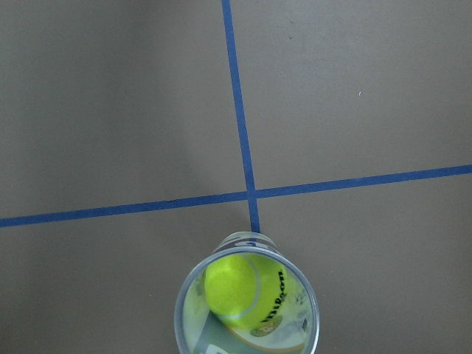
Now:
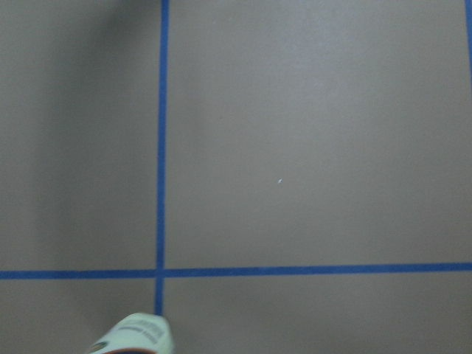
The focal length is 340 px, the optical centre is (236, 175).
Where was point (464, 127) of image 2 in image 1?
out of view
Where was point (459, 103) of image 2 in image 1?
out of view
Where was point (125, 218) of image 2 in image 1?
[209, 144]
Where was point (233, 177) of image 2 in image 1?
[312, 94]
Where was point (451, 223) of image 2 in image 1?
out of view
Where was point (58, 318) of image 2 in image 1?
[152, 250]
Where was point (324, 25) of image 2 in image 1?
out of view
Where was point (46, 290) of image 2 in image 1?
[136, 223]
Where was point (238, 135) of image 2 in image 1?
[311, 53]
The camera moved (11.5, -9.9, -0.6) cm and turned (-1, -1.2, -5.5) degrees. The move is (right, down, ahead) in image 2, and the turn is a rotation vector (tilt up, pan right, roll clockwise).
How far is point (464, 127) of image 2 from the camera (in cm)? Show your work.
Match in image 1: out of view, so can't triangulate
Estimated depth ≈ 42.5 cm
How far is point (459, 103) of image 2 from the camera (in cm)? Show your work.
Match in image 1: out of view, so can't triangulate
Estimated depth ≈ 42.8 cm
